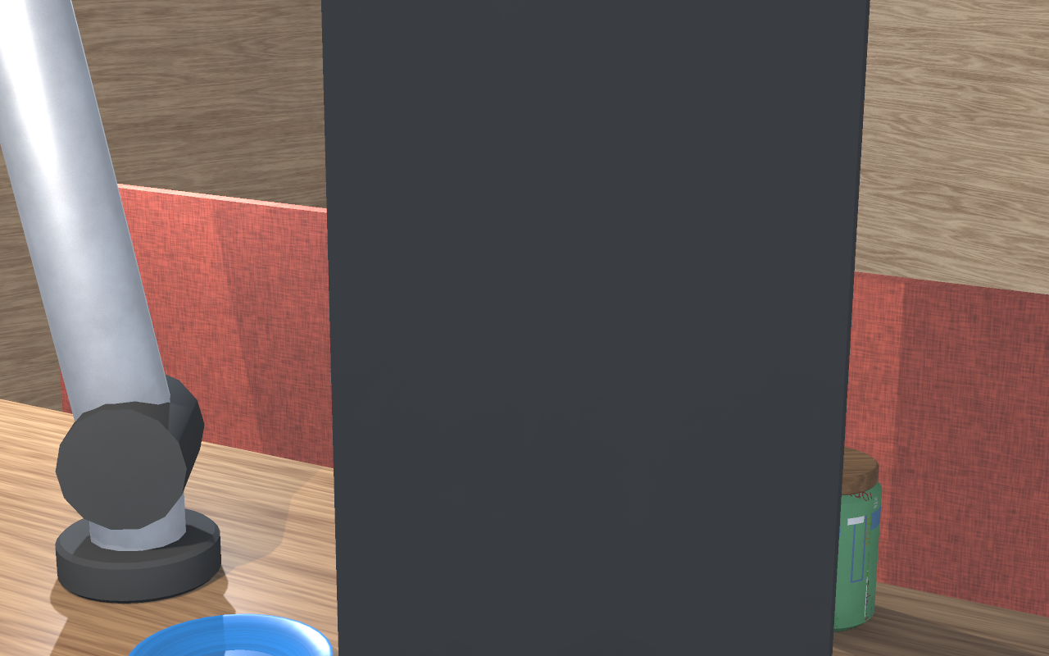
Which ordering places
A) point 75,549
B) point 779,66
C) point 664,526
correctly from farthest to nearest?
1. point 75,549
2. point 664,526
3. point 779,66

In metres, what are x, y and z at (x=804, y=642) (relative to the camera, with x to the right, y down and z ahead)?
(0.159, 0.178, 0.946)

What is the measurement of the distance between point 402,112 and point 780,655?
37.2 cm

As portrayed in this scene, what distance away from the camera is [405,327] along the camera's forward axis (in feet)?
2.961

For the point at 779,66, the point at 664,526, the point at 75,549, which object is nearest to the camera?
the point at 779,66

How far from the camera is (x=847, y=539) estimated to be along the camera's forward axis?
1.270 metres

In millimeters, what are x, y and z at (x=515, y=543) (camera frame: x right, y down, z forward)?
(-5, 120, 934)

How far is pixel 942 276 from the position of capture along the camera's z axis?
4335 millimetres

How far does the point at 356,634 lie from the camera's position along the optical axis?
3.118 ft

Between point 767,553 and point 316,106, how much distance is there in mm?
3452

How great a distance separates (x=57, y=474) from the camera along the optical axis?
1.318m

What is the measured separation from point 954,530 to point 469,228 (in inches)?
32.57

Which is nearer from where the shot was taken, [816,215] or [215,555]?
[816,215]

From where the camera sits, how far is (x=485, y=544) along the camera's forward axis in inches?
36.78

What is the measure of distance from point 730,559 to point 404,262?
0.810 ft

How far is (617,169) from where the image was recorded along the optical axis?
87.8cm

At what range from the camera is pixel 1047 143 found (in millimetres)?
4023

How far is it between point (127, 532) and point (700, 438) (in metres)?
0.613

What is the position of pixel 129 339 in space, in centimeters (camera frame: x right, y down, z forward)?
(-31.2, 0.9, 132.0)

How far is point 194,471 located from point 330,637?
1.345 feet

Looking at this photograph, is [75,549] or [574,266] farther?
[75,549]

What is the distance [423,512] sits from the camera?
930mm
